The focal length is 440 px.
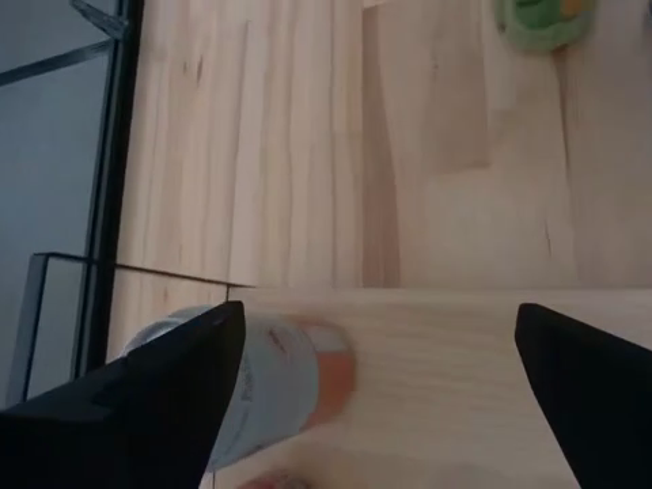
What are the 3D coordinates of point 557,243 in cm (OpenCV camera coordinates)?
(14.4, 0.0, 26.6)

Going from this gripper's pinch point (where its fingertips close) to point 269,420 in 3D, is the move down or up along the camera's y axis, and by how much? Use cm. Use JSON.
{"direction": "down", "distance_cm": 5.1}

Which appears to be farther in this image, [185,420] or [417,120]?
[417,120]

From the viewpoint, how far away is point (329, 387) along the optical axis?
0.225 meters

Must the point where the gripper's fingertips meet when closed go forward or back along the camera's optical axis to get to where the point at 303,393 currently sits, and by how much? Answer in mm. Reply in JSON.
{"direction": "forward", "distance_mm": 91}

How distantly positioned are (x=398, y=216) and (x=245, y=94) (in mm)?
186

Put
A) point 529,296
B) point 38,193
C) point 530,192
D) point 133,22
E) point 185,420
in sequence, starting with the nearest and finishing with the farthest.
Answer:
point 185,420
point 529,296
point 530,192
point 133,22
point 38,193

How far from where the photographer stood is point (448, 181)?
0.994 feet

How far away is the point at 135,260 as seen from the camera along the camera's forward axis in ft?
1.352

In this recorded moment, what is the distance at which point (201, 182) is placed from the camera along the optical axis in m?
0.397

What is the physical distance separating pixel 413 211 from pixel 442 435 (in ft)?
0.484

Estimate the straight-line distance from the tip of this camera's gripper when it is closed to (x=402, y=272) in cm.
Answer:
19.9

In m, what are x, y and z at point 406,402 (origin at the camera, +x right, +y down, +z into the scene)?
(0.046, 0.090, 0.246)

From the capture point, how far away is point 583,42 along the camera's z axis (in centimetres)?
28.1

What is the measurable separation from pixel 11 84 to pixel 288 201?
7.721 ft

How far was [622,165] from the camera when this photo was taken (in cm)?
25.9

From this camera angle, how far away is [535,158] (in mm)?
281

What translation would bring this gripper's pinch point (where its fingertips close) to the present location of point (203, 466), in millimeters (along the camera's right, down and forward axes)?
(-38, 23, -24)

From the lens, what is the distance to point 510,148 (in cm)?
28.9

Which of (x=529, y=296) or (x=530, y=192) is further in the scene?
(x=530, y=192)

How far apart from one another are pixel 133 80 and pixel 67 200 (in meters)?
1.548

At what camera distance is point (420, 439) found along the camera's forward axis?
0.239 meters

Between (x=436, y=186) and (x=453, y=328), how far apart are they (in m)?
0.107

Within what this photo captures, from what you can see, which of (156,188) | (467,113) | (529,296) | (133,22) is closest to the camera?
(529,296)

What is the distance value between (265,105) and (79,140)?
1729mm

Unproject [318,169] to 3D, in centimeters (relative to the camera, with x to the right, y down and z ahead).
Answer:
(-0.6, -5.9, 34.8)

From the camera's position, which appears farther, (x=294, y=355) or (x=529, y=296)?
(x=529, y=296)
